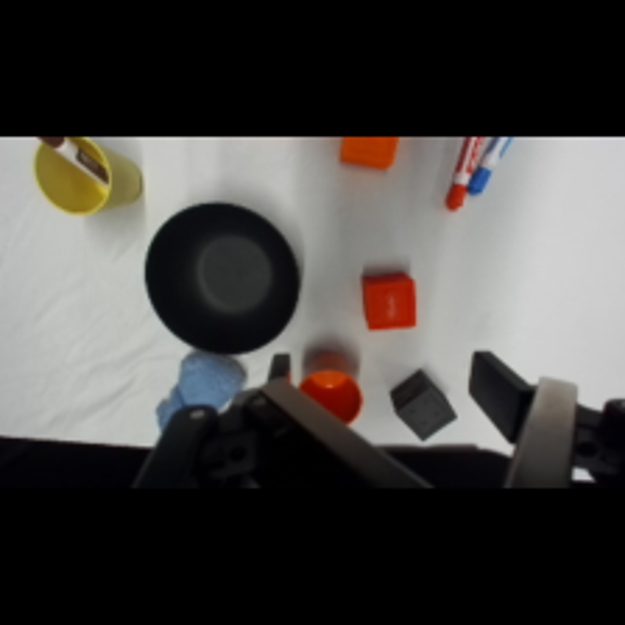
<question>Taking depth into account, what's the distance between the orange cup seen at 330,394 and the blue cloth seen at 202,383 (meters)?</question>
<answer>around 0.170 meters</answer>
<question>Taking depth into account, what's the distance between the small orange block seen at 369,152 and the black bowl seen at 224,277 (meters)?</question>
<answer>around 0.233 meters</answer>
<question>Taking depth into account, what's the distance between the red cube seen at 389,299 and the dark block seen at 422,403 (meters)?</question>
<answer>around 0.147 meters</answer>
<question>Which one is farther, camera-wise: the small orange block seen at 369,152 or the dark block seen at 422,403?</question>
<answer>the dark block</answer>
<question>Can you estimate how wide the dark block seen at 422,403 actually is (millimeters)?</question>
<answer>around 58 millimeters</answer>
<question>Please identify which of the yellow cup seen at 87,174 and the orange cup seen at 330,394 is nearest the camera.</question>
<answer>the yellow cup</answer>
